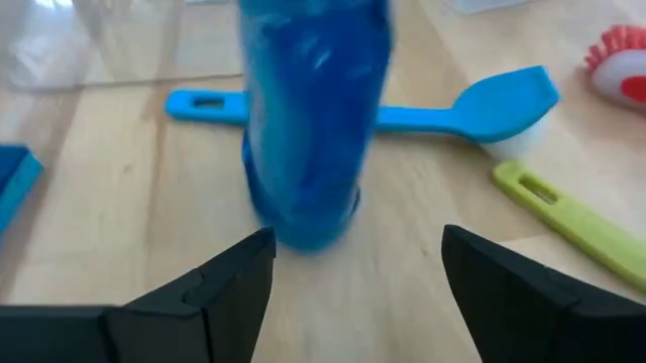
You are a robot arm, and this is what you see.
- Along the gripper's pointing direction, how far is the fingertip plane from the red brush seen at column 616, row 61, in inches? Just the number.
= 5.0
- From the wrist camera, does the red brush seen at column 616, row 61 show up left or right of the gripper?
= right
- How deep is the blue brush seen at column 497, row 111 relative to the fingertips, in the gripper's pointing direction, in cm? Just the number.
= 7.8
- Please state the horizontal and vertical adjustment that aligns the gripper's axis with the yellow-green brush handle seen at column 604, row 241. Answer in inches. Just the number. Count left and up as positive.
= -4.8, -0.9
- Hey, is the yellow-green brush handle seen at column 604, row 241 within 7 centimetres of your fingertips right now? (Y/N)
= N
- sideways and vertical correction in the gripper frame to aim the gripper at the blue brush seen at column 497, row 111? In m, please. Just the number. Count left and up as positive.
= -0.081, 0.031
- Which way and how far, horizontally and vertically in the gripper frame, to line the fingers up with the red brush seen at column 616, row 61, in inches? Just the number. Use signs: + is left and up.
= -7.0, 2.2
